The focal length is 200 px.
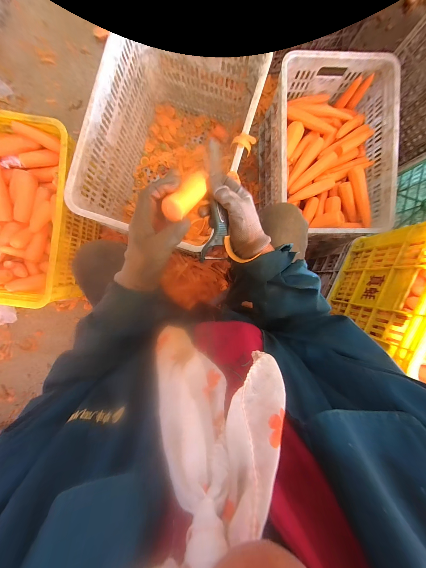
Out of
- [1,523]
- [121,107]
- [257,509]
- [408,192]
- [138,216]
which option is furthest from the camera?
[408,192]

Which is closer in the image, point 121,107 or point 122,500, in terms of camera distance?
point 122,500

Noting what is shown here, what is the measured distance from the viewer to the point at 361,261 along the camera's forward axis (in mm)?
575

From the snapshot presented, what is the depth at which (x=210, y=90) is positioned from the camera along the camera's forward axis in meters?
0.765

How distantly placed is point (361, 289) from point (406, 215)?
1.643 feet

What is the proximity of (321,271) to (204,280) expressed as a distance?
44.2 cm

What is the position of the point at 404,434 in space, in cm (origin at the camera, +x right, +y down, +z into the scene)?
(12.7, 10.0, 13.2)

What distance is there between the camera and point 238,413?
4.98 inches

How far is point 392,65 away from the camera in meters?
0.656

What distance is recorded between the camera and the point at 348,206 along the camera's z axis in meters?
0.710

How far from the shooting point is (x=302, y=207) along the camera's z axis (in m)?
0.754

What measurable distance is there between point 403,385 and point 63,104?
4.505 ft

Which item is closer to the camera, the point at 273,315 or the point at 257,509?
the point at 257,509

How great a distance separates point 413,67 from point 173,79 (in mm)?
865

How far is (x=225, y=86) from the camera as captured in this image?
0.740m

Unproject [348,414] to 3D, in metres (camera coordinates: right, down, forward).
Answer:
(0.098, 0.094, 0.143)

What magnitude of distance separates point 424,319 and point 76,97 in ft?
4.500

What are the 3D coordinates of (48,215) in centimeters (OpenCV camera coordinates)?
(-52.6, -21.7, 63.1)

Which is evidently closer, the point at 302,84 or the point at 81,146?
the point at 81,146

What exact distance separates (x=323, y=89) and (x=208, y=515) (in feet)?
3.693

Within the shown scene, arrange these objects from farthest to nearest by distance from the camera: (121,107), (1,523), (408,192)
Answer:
(408,192) → (121,107) → (1,523)

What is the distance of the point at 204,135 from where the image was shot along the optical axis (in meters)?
0.886

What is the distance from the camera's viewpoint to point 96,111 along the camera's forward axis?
55.5 centimetres
